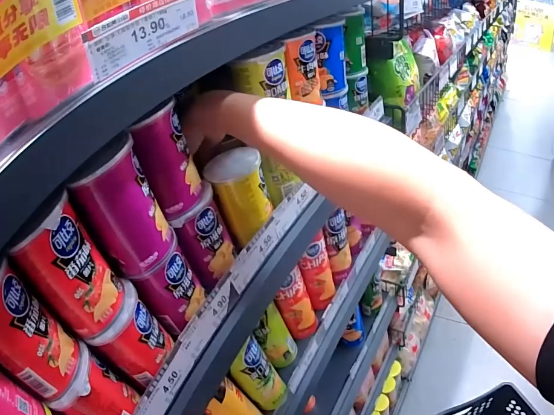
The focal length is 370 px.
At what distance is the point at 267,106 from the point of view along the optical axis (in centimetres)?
33.5

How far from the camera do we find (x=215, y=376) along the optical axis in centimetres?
38.3

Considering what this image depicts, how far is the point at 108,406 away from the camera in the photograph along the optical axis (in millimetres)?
280

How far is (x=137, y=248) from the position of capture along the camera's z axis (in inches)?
12.52

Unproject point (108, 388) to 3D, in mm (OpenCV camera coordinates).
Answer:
(-168, 149, 287)

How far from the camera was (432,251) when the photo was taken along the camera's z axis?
236mm

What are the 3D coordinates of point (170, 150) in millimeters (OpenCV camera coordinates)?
(-108, -56, 354)

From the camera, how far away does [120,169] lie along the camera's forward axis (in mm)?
289

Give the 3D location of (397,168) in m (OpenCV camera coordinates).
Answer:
(0.085, -0.029, 0.254)

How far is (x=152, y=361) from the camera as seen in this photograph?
1.073 ft

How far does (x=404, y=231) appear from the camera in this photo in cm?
26.4

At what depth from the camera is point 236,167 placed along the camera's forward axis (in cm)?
44.0
